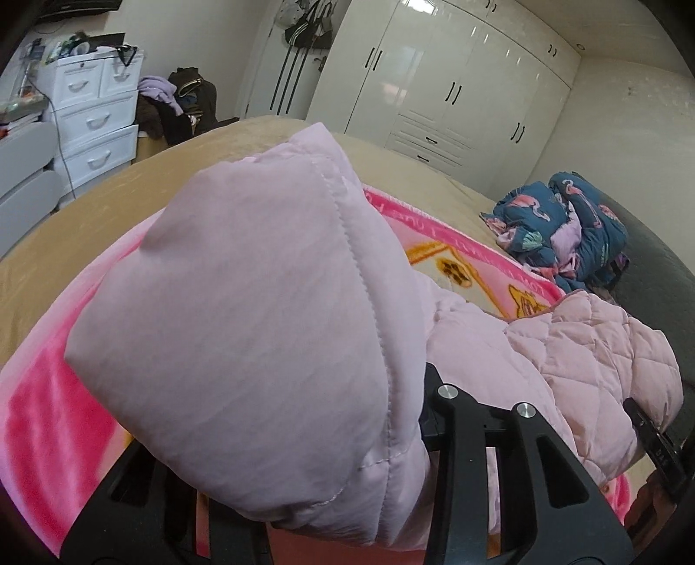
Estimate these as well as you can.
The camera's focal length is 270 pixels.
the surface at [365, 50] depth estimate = 5.7 feet
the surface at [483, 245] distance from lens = 2.5 feet
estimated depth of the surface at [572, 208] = 3.0 feet
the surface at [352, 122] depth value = 7.3 feet
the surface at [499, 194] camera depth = 8.2 feet
